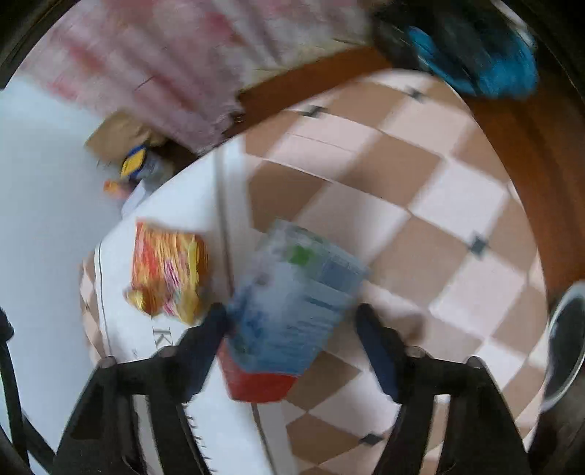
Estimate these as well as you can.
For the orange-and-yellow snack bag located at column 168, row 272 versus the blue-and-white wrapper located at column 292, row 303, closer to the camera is the blue-and-white wrapper.
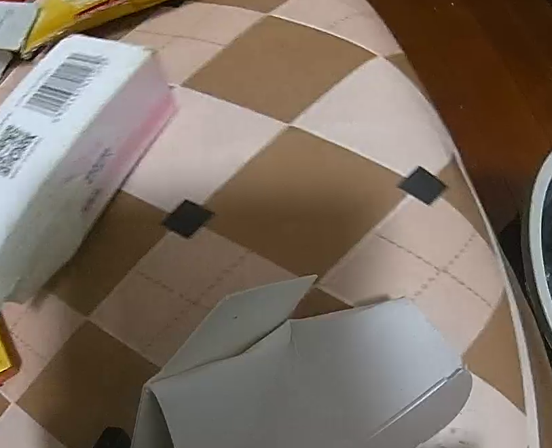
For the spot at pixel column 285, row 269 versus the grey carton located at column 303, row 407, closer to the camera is the grey carton located at column 303, row 407.
